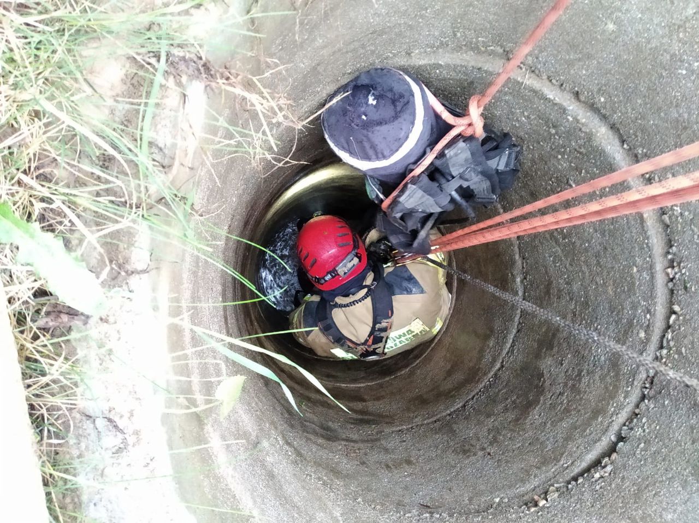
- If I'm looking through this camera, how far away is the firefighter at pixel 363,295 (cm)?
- 220.4 centimetres
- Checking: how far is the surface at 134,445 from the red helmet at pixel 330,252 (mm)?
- 982 millimetres
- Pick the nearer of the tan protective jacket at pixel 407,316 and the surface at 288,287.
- the tan protective jacket at pixel 407,316
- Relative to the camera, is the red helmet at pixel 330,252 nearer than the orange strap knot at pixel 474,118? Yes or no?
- no
